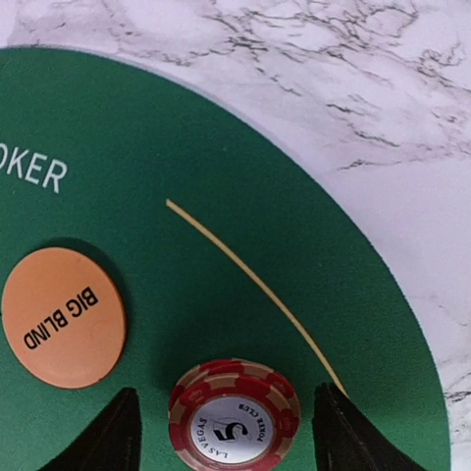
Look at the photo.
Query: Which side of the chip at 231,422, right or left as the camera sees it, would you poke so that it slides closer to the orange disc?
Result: right
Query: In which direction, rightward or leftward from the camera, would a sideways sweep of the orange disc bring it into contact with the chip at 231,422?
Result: rightward
